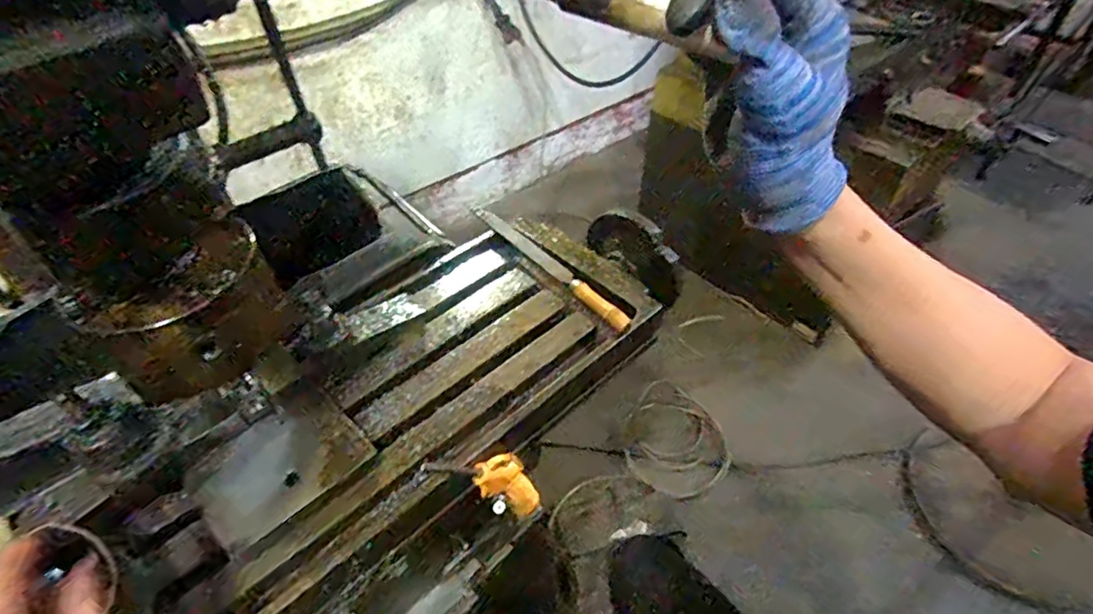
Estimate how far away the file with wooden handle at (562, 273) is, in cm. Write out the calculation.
Edges: (479, 207), (627, 329)
Actual size ≈ 22.9 cm
Size in the image = √((627 − 479)² + (329 − 207)²) = 192 px
Focal length ≈ 580 px
Distance from the camera = focal length × actual size / size in the image = 580 × 22.9 / 192 = 69.2 cm
